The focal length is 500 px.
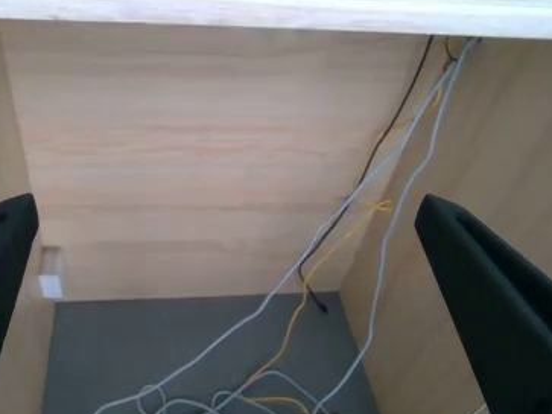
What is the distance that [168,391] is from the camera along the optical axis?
3.386 ft

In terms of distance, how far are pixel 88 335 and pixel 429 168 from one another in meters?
0.79

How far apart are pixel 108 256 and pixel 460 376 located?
713 millimetres

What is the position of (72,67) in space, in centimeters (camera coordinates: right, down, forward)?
(-31.0, -21.2, 72.6)

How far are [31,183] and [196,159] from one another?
306 millimetres

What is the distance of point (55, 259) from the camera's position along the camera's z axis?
3.113 feet

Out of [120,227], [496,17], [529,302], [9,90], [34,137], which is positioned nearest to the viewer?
[529,302]

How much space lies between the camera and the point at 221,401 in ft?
3.43

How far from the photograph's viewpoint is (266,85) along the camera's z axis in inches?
33.11

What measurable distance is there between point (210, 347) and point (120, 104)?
0.60 metres

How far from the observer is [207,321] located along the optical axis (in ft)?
3.81

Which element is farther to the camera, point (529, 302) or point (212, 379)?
point (212, 379)

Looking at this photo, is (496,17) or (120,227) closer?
(496,17)

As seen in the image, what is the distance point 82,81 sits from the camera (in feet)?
2.45

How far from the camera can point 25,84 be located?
72.0cm

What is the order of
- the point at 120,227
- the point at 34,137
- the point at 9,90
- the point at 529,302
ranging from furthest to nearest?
1. the point at 120,227
2. the point at 34,137
3. the point at 9,90
4. the point at 529,302

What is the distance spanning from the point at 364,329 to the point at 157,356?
48.1 centimetres

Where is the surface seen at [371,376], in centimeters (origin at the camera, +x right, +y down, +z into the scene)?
(21.0, 38.7, 115.2)

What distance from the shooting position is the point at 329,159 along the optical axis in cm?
99.1

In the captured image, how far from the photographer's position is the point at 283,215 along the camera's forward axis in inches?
42.40

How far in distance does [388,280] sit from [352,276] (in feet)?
0.51

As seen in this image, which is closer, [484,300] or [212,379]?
[484,300]

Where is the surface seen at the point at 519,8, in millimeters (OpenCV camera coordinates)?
(143, -118, 331)
